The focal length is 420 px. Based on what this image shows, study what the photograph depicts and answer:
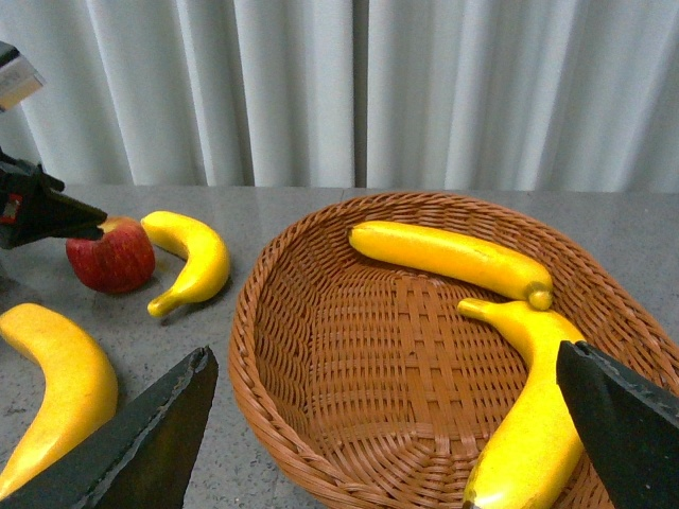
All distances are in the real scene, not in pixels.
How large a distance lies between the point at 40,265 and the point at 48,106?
305 millimetres

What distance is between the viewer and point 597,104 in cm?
57.5

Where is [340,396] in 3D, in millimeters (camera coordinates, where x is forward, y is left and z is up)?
(271, 0, -88)

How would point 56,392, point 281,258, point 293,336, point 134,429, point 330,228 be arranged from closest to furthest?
point 134,429 < point 56,392 < point 293,336 < point 281,258 < point 330,228

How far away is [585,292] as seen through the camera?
29.9 cm

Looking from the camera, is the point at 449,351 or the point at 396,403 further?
the point at 449,351

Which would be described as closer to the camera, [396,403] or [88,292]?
[396,403]

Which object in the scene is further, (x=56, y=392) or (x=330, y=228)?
(x=330, y=228)

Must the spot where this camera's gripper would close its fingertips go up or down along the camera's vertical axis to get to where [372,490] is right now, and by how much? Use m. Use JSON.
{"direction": "down", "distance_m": 0.067}

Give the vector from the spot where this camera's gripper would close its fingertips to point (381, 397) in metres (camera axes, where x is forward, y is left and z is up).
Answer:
(0.171, -0.019, -0.066)

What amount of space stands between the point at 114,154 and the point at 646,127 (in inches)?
30.92

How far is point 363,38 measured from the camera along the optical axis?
1.792ft

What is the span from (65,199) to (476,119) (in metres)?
0.50

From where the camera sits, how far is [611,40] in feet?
1.75

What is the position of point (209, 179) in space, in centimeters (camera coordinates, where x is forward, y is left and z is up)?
(64.7, 20.0, 12.2)

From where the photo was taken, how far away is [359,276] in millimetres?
392

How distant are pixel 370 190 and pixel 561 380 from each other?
1.784 ft

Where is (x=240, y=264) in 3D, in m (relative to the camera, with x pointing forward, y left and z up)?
(0.438, 0.103, -0.005)

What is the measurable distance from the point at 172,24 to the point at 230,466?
1.873 ft

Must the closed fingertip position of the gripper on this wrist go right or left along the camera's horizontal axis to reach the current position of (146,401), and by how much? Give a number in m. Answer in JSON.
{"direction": "left", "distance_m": 0.044}

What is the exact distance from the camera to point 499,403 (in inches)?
10.48

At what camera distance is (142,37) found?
1.849 ft

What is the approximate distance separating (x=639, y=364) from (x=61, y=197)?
1.343 ft

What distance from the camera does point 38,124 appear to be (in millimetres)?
617

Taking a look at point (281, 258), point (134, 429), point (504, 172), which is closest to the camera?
point (134, 429)

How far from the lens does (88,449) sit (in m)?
0.07

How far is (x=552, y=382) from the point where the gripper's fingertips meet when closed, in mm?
170
